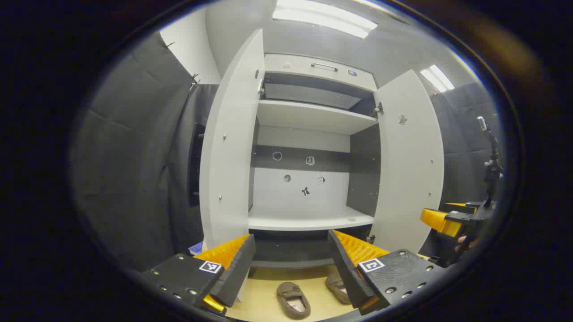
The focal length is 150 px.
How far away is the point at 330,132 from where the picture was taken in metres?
0.735

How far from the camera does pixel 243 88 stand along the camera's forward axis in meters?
0.269

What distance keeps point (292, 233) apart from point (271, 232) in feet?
0.355

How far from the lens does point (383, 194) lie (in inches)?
17.93

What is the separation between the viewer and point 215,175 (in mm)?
188

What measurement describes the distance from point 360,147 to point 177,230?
139.6 centimetres

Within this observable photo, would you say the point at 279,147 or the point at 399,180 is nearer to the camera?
the point at 399,180

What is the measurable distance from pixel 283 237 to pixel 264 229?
343 mm

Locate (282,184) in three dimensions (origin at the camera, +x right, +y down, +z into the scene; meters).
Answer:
(-0.023, 0.126, 0.719)

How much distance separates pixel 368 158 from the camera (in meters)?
0.583

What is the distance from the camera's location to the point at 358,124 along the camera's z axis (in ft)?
1.922

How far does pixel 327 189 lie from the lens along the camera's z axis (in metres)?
0.725

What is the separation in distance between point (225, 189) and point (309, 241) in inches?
24.60

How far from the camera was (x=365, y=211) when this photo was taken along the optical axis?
0.543 meters

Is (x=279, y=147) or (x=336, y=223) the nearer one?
(x=336, y=223)

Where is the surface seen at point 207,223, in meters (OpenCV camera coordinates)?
(-0.112, 0.099, 0.163)

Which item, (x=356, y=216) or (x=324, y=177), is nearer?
(x=356, y=216)
